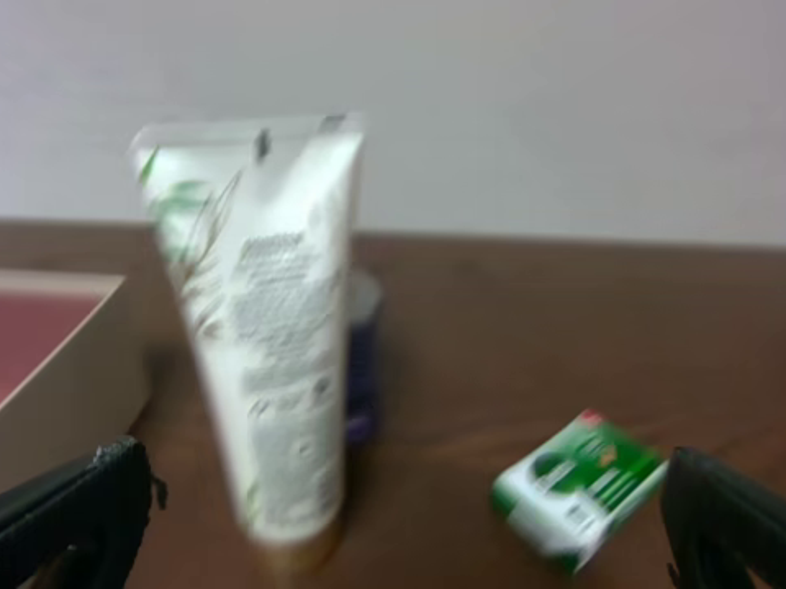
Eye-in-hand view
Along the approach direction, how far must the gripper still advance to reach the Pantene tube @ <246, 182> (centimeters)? I'd say 10.4 centimeters.
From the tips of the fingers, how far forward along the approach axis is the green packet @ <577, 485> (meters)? 0.139 meters.
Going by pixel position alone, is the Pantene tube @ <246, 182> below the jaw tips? No.
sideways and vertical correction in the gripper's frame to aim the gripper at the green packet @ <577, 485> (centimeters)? The sideways and vertical offset from the gripper's axis to the green packet @ <577, 485> is 9.2 centimeters to the right and 13.6 centimeters down.
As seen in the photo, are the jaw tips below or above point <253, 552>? The jaw tips appear above point <253, 552> in the photo.
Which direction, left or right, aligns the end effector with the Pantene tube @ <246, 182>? I'm going with left.
